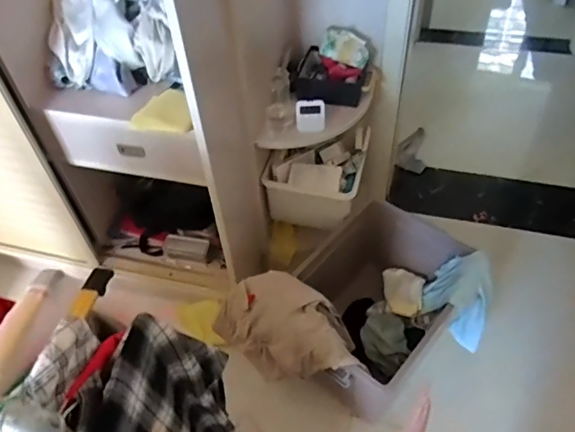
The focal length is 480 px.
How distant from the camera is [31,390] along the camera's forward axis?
17.91 inches

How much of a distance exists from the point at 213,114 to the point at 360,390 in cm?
74.3

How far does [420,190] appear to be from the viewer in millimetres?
1853

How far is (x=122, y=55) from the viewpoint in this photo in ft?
3.717

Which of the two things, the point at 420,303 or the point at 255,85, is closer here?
the point at 255,85

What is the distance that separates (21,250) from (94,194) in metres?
0.372

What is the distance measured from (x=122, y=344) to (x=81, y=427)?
11.5 centimetres

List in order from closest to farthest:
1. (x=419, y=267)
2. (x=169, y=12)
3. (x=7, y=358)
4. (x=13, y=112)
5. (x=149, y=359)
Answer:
(x=7, y=358) → (x=149, y=359) → (x=169, y=12) → (x=13, y=112) → (x=419, y=267)

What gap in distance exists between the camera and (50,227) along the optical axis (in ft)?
4.775

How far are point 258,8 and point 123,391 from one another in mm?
991

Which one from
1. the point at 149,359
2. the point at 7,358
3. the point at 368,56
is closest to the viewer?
the point at 7,358

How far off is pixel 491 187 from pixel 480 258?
636 mm

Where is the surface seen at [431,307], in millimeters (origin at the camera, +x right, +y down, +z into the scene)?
(401, 255, 1335)

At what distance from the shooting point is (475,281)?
118.9 cm

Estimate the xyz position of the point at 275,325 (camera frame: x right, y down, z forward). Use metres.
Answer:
(-0.028, 0.259, 1.133)

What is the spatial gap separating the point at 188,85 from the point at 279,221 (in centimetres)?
67.5

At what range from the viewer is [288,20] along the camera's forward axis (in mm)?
1273

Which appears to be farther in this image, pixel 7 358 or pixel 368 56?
pixel 368 56

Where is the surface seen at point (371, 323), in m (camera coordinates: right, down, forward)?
(0.239, 0.305, 1.359)

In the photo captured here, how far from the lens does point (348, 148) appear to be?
1.388m

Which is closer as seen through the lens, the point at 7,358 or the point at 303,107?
the point at 7,358

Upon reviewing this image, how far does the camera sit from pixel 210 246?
4.906 ft

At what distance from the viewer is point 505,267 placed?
5.086ft
